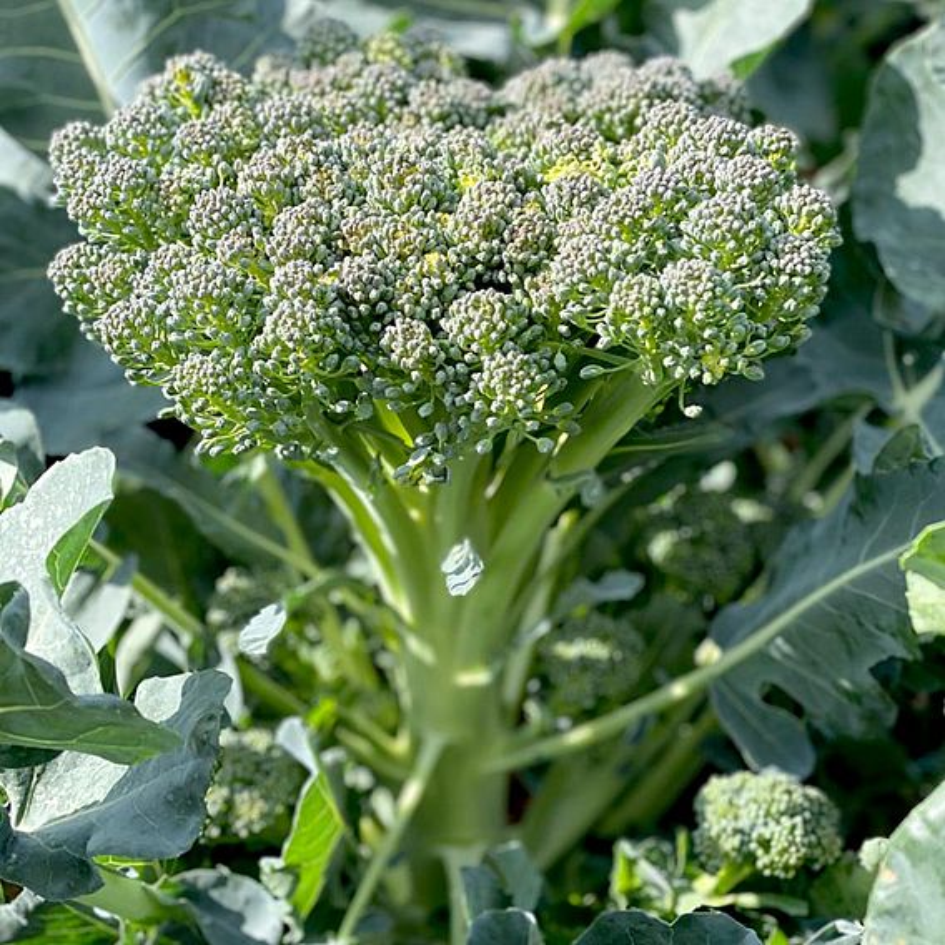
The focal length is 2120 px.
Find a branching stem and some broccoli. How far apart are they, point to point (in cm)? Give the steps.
Branching stem: at (393, 836), depth ≈ 47.0 cm
Broccoli: at (443, 318), depth ≈ 39.6 cm
Offset in the image plane ≈ 11.0 cm
Depth offset = 47.0 − 39.6 = 7.4 cm
Total distance = √(offset in the image plane² + depth offset²) = √(11.0² + 7.4²) = 13.3 cm
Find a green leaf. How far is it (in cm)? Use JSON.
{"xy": [829, 623], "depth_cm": 45.5}
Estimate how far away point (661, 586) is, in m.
0.54
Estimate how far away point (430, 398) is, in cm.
40.0
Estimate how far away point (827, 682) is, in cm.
45.9
